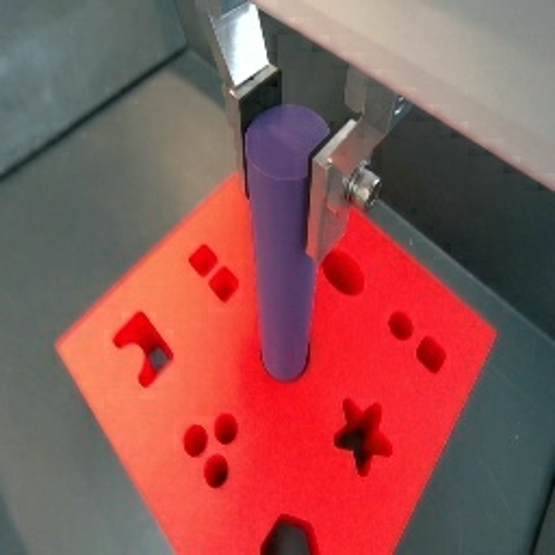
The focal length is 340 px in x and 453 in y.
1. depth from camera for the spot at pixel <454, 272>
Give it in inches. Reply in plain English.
In this image, the depth of the spot at pixel <454, 272> is roughly 13.0 in.
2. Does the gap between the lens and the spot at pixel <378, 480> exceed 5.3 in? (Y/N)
Y.
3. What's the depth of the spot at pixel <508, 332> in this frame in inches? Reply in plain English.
The spot at pixel <508, 332> sits 12.0 in from the camera.
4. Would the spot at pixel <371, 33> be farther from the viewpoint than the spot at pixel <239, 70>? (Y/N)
N.
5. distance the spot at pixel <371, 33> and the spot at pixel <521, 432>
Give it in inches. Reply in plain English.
distance from the spot at pixel <371, 33> to the spot at pixel <521, 432> is roughly 11.6 in
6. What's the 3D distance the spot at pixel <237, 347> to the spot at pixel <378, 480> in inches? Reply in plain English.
Going straight from the spot at pixel <237, 347> to the spot at pixel <378, 480> covers 4.4 in.
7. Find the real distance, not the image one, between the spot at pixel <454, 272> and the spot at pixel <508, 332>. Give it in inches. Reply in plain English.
In the real scene, the spot at pixel <454, 272> and the spot at pixel <508, 332> are separated by 2.4 in, point to point.
